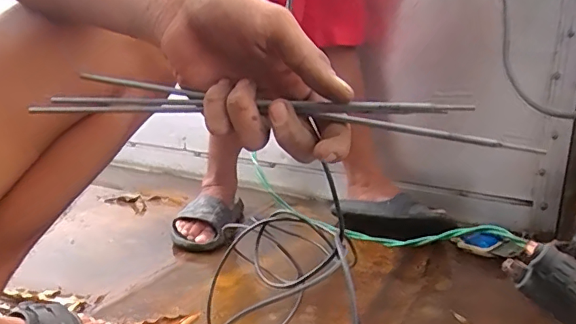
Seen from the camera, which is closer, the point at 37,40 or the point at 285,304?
the point at 37,40

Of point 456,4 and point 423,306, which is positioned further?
point 456,4

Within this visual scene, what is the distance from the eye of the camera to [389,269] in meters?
0.903

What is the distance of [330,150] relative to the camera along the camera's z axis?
0.866 feet

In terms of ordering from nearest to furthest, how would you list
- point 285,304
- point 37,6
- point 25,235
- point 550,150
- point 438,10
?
point 37,6, point 25,235, point 285,304, point 550,150, point 438,10

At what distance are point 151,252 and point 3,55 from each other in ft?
2.113

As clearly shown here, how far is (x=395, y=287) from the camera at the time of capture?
2.764 ft

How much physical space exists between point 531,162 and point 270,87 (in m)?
0.826

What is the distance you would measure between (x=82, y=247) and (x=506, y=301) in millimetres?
791

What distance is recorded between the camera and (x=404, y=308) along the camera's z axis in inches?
30.06

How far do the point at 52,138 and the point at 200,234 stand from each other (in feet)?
1.770

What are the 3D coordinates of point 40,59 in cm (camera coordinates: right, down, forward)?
(-20.6, -8.5, 41.0)

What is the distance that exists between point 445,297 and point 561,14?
0.564m

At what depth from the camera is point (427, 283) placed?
2.732 feet

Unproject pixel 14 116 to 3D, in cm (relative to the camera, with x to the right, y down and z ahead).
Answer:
(-23.2, -3.9, 41.7)

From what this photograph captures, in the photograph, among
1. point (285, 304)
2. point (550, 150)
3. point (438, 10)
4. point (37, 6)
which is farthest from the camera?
point (438, 10)

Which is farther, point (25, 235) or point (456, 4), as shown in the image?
point (456, 4)

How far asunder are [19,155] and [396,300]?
59.4cm

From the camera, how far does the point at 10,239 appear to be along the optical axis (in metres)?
0.467

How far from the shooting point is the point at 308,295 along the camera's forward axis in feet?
2.552

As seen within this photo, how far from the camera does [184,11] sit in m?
0.302

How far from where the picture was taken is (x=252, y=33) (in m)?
0.278

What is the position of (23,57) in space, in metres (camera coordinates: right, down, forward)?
(-0.220, -0.087, 0.410)
